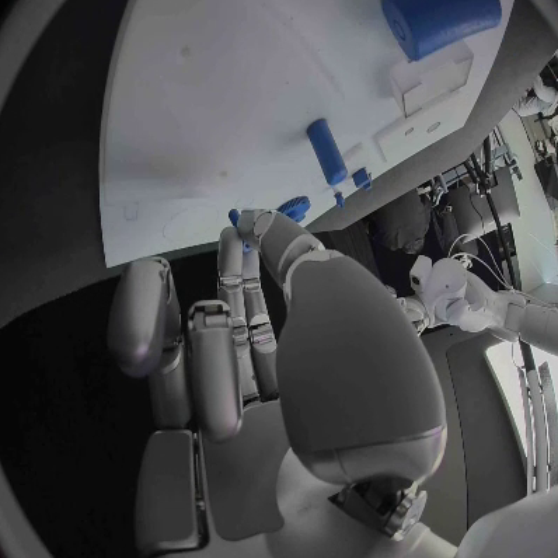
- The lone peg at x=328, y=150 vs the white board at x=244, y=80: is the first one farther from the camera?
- Yes.
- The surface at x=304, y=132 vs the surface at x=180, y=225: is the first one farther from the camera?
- No.
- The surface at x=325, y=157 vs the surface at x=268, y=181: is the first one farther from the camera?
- No.
